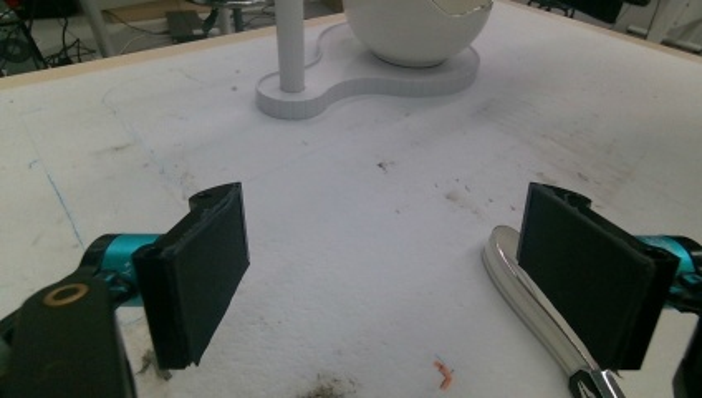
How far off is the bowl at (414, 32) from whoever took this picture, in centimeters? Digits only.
29.6
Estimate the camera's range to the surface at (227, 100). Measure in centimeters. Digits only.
30.0
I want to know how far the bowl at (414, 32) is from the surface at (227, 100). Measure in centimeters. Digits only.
16.5
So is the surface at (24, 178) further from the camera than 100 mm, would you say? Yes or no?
yes
